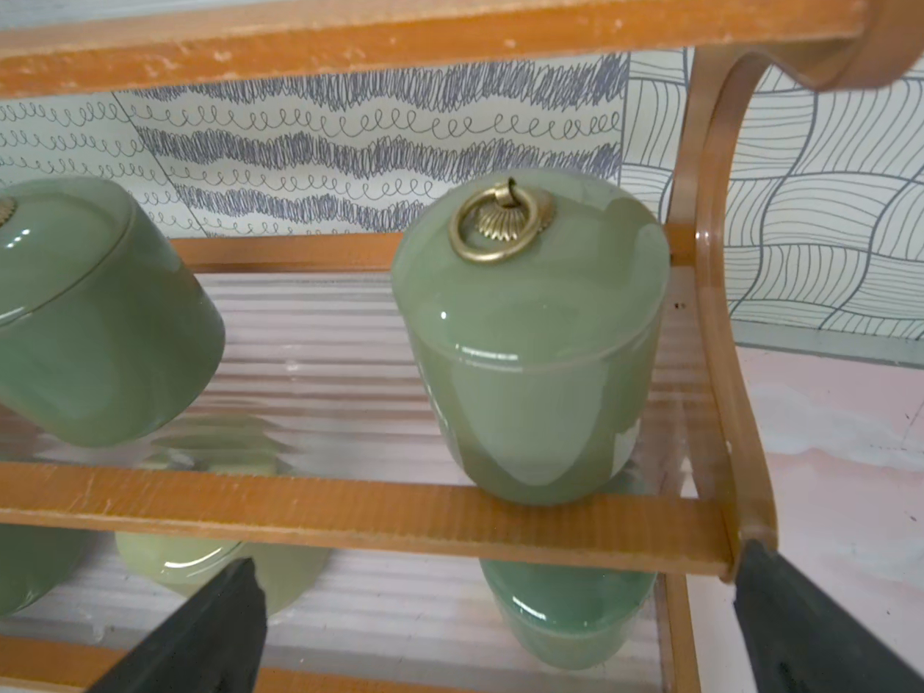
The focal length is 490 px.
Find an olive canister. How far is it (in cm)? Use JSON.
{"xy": [529, 270], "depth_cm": 11.5}
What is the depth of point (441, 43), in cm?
8.8
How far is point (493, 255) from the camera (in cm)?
11.5
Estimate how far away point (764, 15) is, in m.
0.080
